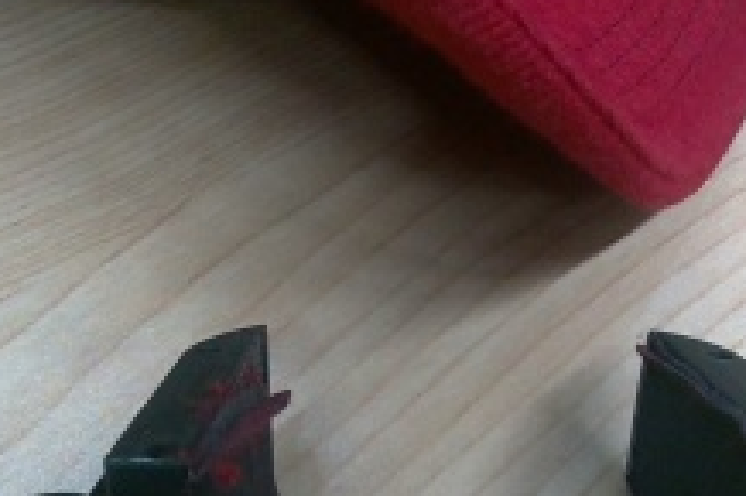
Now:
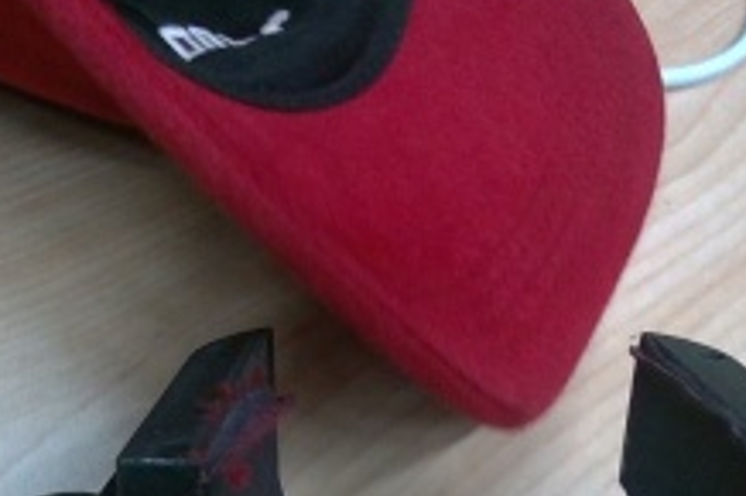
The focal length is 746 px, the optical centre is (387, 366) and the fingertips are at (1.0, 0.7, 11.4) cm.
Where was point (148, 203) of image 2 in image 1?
[186, 45]
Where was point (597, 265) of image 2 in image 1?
[734, 59]
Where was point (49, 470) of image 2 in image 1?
[77, 322]
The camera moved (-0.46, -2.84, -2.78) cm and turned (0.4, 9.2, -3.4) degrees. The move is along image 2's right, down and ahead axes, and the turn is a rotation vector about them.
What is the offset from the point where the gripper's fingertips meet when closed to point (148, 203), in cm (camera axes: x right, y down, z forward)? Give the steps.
Match in image 1: (186, 45)
Lens distortion: small
With the camera's turn undone = (186, 45) rotated by (-0.4, -9.2, 3.4) degrees = (72, 18)
Disparity in y = 18 - 203 = -185 px
Pixels from centre = 18 - 366 = -348 px
Depth = (focal length * move down - pixels from centre * move ahead) / disparity = (746 * (-2.84) - (-348) * (-2.78)) / (-185) = (-2118.64 - 967.44) / (-185) = -3086.08 / (-185) = 16.7 cm
Right of the camera = (x - centre x) * depth / focal length = (148 - 387) * 16.7 / 746 = -5.4 cm
Down from the camera = (y - centre y) * depth / focal length = (203 - 366) * 16.7 / 746 = -3.6 cm
From the fingertips = (right, down, depth) - fingertips = (-5.4, -3.6, 16.7) - (1.0, 0.7, 11.4) = (-6.4, -4.3, 5.3) cm
Between the fingers? no
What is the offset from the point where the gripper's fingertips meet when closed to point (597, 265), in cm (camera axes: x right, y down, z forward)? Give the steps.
Match in image 1: (734, 59)
Lens distortion: small
With the camera's turn undone = (734, 59) rotated by (-0.4, -9.2, 3.4) degrees = (613, 99)
Disparity in y = 99 - 265 = -166 px
Pixels from centre = 99 - 366 = -267 px
Depth = (focal length * move down - pixels from centre * move ahead) / disparity = (746 * (-2.84) - (-267) * (-2.78)) / (-166) = (-2118.64 - 742.26) / (-166) = -2860.9 / (-166) = 17.2 cm
Right of the camera = (x - centre x) * depth / focal length = (597 - 387) * 17.2 / 746 = 4.8 cm
Down from the camera = (y - centre y) * depth / focal length = (265 - 366) * 17.2 / 746 = -2.3 cm
From the fingertips = (right, down, depth) - fingertips = (4.8, -2.3, 17.2) - (1.0, 0.7, 11.4) = (3.8, -3.0, 5.8) cm
Between the fingers? no
